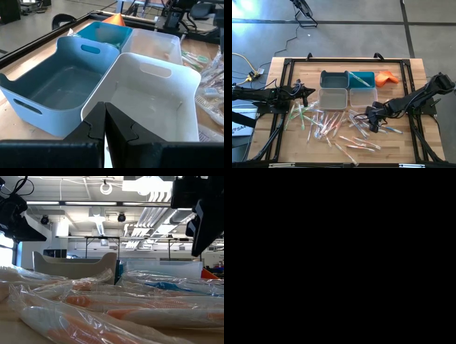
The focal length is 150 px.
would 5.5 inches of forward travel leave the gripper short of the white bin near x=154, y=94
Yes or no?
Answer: Yes.
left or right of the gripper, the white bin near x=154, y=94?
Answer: right
